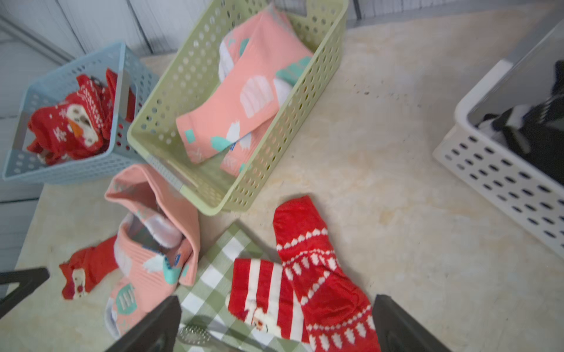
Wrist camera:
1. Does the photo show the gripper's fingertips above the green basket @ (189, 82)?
no
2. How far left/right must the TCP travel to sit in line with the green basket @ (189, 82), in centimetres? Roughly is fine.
15 left
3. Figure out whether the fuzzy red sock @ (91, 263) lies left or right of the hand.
left
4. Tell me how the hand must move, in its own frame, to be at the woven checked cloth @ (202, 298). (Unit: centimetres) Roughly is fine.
11 left, 17 down, 12 forward
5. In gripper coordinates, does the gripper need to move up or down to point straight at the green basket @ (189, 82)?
up
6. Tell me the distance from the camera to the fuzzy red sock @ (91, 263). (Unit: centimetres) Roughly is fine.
36
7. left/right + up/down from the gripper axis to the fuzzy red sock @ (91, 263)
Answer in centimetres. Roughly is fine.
35 left, 19 down
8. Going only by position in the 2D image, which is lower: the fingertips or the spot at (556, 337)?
the spot at (556, 337)
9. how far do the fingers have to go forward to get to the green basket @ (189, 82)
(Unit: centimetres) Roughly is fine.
30
